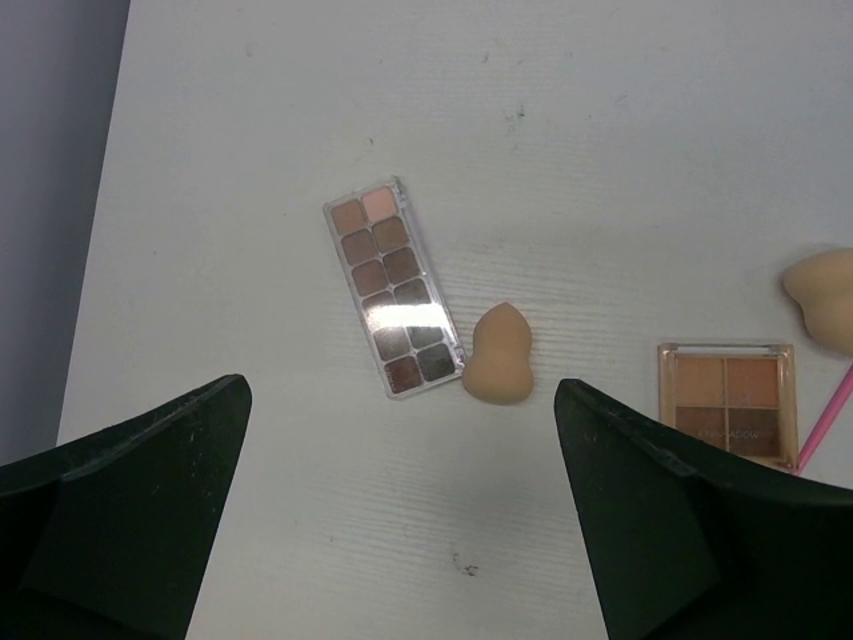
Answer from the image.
Q: Give an estimate of the overall length of the peach sponge at (497, 355). Give it in millimeters. Digits only.
A: 55
Q: I'm wondering whether the peach sponge at (497, 355) is less wide than 70 mm. Answer yes or no.
A: yes
Q: Kindly provide the distance between the square brown palette at (727, 403) and the long eyeshadow palette at (395, 288). Give it in millimeters. Digits only.
A: 196
